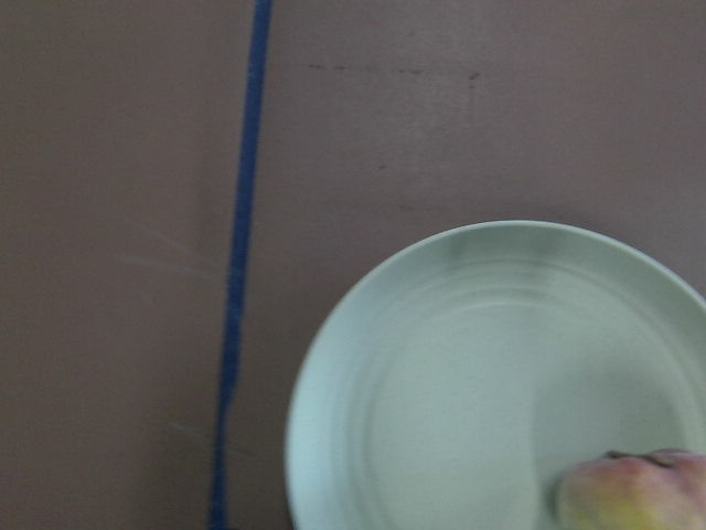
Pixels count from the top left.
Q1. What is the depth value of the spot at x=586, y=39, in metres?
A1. That's 0.295 m.

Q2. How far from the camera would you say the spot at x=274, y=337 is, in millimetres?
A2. Estimated at 279 mm.

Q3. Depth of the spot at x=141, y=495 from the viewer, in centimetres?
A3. Roughly 27.0 cm from the viewpoint.

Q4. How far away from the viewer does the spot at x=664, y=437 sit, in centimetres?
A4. The camera is 25.8 cm from the spot at x=664, y=437.

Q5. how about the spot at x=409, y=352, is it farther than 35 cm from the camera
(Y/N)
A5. N

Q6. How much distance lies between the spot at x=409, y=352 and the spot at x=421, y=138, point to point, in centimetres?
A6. It's about 12.0 cm.

